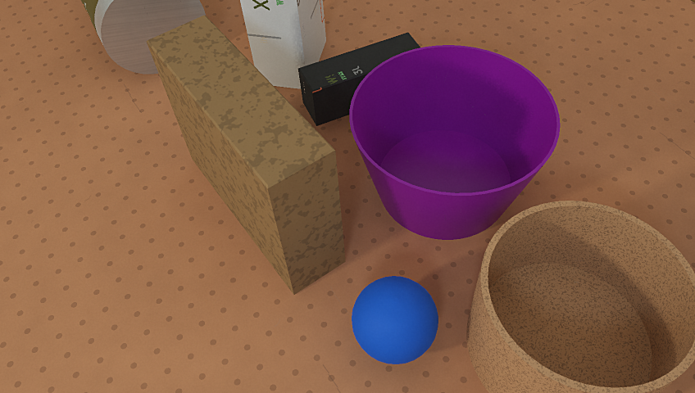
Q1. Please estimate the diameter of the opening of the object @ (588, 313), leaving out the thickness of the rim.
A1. 3.2 in

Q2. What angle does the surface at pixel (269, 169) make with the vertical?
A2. 90°

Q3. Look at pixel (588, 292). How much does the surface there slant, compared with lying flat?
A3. 0°

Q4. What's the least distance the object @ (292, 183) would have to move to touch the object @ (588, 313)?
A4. 2.7 in

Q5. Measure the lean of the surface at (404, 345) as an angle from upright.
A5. 29°

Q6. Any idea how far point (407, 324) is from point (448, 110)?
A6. 5.8 in

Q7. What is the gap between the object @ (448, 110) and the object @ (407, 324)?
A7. 1.4 in

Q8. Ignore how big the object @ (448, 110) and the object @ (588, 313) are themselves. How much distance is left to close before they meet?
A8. 0.5 in

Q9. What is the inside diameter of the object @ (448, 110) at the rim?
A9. 3.9 in

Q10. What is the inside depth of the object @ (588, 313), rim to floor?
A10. 2.0 in

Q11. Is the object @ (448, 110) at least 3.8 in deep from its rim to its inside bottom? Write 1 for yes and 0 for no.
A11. 0

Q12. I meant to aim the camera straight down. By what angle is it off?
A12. 37°

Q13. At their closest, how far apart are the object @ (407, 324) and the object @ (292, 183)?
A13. 1.1 in

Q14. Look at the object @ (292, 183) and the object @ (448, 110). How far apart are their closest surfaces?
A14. 0.9 in

